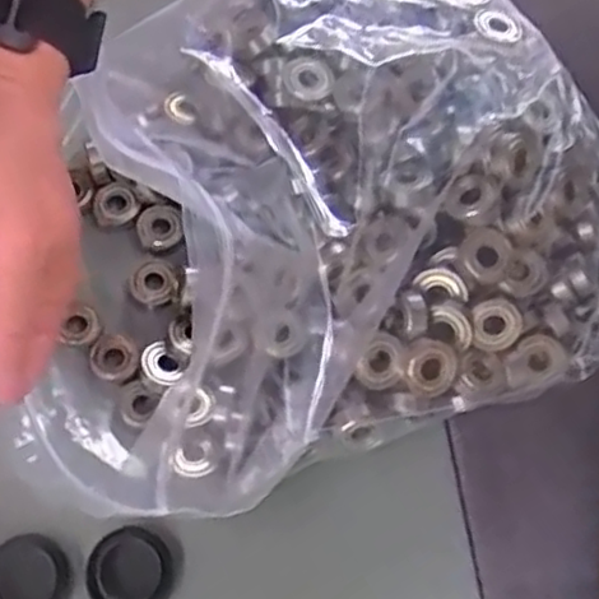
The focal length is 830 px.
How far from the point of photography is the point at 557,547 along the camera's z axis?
0.323 m

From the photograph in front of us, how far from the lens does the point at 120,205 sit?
14.57 inches

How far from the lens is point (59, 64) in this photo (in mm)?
282

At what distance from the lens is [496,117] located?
12.63 inches

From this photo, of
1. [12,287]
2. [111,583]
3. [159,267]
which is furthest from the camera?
[159,267]

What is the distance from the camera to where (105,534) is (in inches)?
12.49

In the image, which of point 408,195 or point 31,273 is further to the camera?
point 408,195

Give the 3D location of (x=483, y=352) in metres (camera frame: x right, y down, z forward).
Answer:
(0.071, 0.020, 0.326)

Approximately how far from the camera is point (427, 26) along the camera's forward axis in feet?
1.126

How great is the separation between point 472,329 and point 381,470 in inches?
2.78

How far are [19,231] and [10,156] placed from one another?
0.026 meters

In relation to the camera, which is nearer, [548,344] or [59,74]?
[59,74]

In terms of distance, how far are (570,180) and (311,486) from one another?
0.528 ft

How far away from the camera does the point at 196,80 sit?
0.361m

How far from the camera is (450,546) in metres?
0.330

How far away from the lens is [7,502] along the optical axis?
1.054 ft

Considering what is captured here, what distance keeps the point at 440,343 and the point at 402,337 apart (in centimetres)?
1.4

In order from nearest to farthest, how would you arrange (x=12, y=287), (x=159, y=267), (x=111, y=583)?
(x=12, y=287) → (x=111, y=583) → (x=159, y=267)

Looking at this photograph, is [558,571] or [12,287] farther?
[558,571]

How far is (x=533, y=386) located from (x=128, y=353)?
16.3cm

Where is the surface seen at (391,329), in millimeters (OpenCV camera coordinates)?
(35, 11, 318)

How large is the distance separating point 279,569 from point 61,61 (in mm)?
208

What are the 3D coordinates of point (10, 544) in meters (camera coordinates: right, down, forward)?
(-0.110, 0.093, 0.316)
